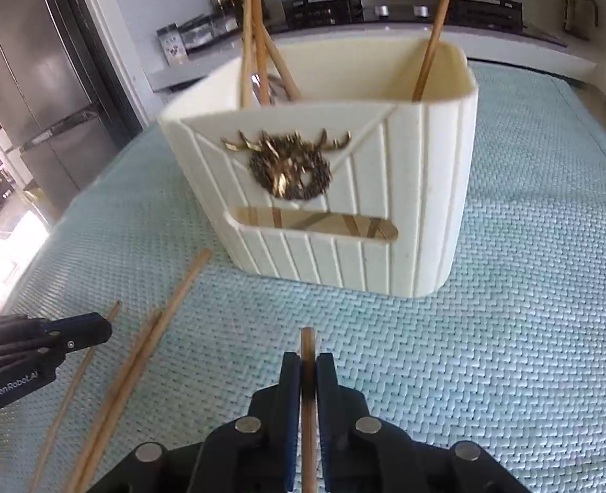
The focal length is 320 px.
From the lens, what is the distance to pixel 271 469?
62 mm

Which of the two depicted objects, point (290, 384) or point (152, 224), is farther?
point (152, 224)

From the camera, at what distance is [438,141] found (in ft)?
0.347

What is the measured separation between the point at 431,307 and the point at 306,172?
0.376 ft

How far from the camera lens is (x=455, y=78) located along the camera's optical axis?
141 mm

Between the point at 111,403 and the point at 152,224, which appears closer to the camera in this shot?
the point at 111,403

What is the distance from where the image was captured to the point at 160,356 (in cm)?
20.1

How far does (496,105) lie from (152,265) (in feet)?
1.496

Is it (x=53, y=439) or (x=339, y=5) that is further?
(x=339, y=5)

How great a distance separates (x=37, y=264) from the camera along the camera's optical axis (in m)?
0.337

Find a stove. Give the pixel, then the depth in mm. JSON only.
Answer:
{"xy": [394, 8], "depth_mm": 594}

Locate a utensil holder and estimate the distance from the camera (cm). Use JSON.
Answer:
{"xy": [338, 187], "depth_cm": 13.7}

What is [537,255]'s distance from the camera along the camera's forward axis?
0.191 meters

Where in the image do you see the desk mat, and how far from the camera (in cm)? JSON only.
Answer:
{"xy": [546, 359], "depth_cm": 14.2}

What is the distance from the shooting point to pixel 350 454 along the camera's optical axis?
6.7 centimetres

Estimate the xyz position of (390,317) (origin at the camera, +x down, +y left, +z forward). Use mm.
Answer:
(42, -53, 187)

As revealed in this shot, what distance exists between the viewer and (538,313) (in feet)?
0.533

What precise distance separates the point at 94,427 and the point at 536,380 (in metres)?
0.293

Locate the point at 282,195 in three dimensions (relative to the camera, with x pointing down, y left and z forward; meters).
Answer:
(-0.024, 0.010, 0.150)

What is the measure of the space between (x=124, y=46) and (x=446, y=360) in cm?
89.0
